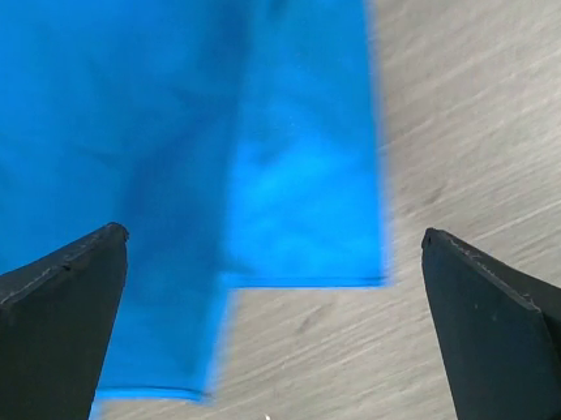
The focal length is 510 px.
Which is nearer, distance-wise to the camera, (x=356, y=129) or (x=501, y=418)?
(x=501, y=418)

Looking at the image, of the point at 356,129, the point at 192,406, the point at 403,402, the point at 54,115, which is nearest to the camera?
the point at 356,129

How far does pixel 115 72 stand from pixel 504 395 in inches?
9.81

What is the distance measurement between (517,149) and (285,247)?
0.439ft

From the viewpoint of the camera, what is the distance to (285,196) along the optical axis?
28.4cm

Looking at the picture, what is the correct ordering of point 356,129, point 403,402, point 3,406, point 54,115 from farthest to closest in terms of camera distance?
point 403,402 → point 54,115 → point 356,129 → point 3,406

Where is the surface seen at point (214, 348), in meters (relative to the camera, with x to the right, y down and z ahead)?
(-0.042, 0.088, 0.332)

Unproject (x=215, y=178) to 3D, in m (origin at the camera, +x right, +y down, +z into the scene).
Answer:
(-0.036, -0.018, 0.283)

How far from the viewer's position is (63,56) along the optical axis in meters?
0.280

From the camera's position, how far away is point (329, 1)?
24.3cm

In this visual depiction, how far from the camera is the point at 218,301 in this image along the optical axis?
1.026 feet

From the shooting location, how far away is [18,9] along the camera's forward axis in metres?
0.274

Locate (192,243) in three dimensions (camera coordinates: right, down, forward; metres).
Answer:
(-0.051, 0.019, 0.297)

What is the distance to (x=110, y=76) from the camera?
0.278 metres

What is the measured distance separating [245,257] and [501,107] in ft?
0.523

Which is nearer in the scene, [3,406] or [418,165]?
[3,406]

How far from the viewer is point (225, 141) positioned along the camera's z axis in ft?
0.906

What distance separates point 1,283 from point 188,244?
200 millimetres

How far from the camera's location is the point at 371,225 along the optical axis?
11.09 inches

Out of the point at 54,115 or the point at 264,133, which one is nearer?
the point at 264,133

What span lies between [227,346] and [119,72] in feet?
0.590

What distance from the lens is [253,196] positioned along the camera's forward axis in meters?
0.286

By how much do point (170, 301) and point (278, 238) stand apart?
7.8cm
